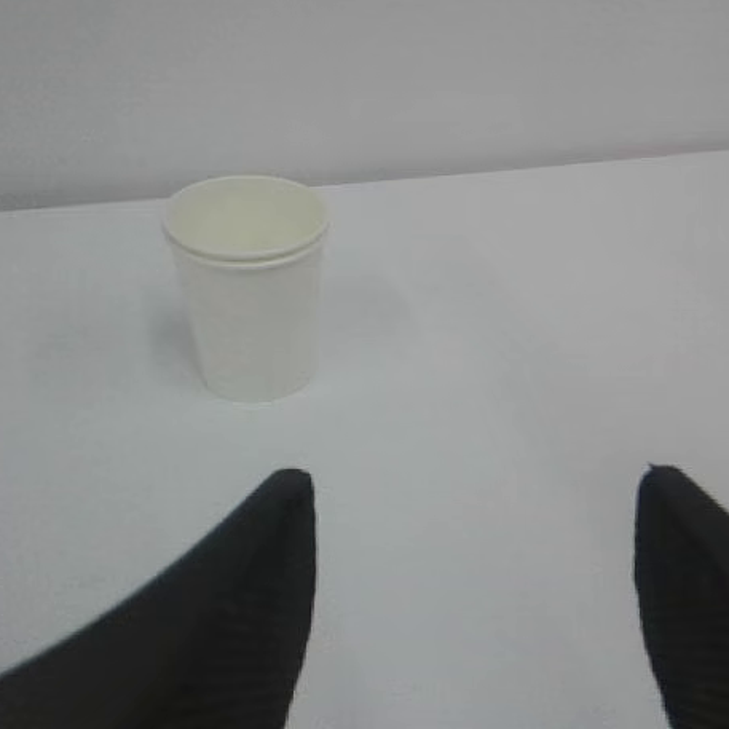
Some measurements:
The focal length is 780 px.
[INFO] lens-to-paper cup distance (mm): 366
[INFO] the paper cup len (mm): 103
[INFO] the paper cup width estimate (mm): 55
